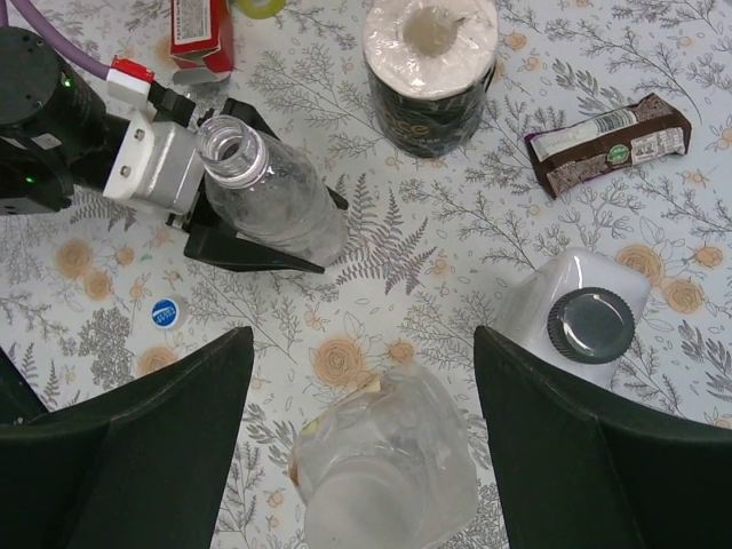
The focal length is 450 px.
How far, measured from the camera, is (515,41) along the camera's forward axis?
414mm

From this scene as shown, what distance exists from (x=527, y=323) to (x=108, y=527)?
201mm

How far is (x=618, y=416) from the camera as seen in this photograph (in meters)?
0.076

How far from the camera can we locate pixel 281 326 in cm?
40.6

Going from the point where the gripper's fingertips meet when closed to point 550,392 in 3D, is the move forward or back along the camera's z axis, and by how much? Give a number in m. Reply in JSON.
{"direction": "back", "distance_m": 0.060}

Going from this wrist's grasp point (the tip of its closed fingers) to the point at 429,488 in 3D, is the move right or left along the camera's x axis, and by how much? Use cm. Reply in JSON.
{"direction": "right", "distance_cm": 2.7}

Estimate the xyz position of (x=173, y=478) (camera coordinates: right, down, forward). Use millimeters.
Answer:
(-39, 40, 89)

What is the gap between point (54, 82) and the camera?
0.235 meters

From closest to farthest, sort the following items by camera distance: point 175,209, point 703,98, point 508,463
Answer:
point 508,463, point 175,209, point 703,98

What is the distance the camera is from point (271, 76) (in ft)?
1.459

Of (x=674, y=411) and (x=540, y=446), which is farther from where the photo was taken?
(x=674, y=411)

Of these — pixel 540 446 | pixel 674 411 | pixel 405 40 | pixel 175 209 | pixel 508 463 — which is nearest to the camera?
pixel 540 446

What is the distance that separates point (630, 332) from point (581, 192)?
22.2cm

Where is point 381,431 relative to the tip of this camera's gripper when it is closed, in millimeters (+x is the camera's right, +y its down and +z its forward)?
(8, 45, 38)

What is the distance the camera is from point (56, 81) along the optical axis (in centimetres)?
23.5

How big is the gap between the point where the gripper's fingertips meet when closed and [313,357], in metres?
0.258

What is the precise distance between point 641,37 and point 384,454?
435 mm

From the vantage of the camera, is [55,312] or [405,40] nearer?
[405,40]

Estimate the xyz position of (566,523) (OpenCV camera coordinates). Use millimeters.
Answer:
(36, 44, 80)

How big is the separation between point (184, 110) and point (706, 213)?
15.81 inches

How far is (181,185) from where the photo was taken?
8.75 inches

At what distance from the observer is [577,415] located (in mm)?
78

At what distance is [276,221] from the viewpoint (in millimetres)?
254

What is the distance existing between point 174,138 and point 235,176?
3.4 cm

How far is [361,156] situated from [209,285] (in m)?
0.187

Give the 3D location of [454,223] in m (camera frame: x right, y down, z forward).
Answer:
(0.078, -0.049, 0.398)

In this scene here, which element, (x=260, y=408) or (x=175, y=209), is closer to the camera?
(x=175, y=209)
